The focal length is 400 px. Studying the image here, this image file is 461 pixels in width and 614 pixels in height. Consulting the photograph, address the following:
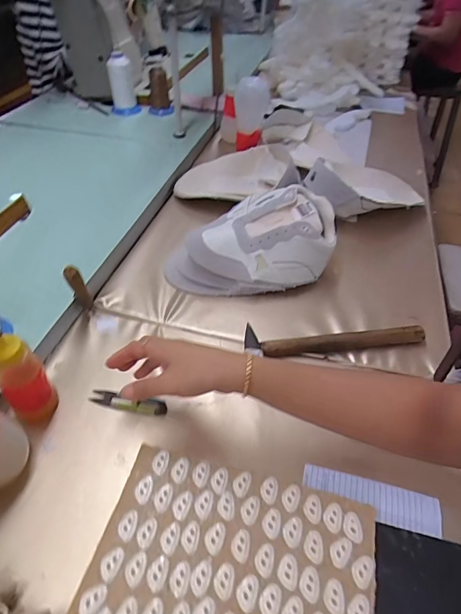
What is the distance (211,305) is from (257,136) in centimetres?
44.9

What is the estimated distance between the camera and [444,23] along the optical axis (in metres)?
1.455

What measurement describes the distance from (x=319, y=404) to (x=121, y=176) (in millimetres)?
882

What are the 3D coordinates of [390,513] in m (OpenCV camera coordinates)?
(0.166, 0.214, 0.419)

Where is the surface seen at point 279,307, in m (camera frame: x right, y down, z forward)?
(0.074, 0.001, 0.616)

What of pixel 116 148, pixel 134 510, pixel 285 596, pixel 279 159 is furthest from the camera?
pixel 116 148

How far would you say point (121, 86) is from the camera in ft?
3.330

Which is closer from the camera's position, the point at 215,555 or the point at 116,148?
the point at 215,555

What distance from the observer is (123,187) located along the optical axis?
108.4 cm

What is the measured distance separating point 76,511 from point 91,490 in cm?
2.3

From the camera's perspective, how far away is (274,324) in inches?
23.68

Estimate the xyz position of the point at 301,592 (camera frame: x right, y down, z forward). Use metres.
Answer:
(0.061, 0.244, 0.346)

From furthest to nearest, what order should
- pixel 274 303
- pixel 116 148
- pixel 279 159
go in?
pixel 116 148 > pixel 279 159 > pixel 274 303

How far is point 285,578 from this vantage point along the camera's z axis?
35.3 cm

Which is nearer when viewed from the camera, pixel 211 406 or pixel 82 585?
pixel 82 585

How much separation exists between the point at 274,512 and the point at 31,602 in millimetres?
229

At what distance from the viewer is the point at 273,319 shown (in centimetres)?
60.4

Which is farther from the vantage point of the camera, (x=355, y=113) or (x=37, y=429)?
(x=355, y=113)

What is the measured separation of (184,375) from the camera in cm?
38.6

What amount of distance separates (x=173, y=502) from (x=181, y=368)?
0.433 feet

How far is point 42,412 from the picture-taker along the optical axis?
472mm

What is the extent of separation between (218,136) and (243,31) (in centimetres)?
89.7

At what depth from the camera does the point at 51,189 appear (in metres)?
1.089
